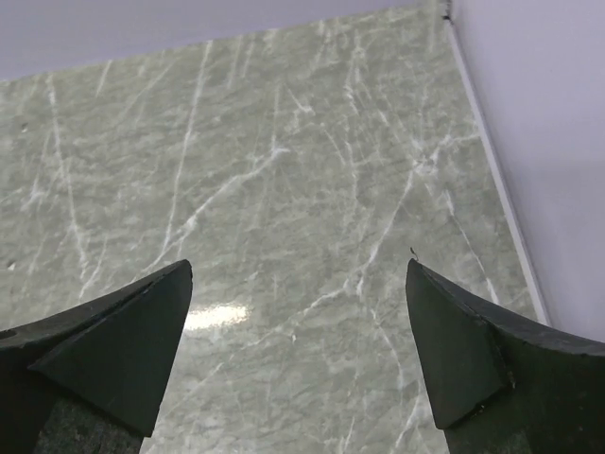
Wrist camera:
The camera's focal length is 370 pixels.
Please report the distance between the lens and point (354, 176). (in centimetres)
The camera is 45.4 cm from point (354, 176).
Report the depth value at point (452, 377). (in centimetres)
Looks like 10.0 cm.
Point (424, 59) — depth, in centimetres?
It's roughly 49.3 cm from the lens.
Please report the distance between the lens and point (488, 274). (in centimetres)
It's 40.8 cm away.
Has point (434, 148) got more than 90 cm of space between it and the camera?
nope
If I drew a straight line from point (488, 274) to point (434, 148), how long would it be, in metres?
About 0.162 m, straight-line.
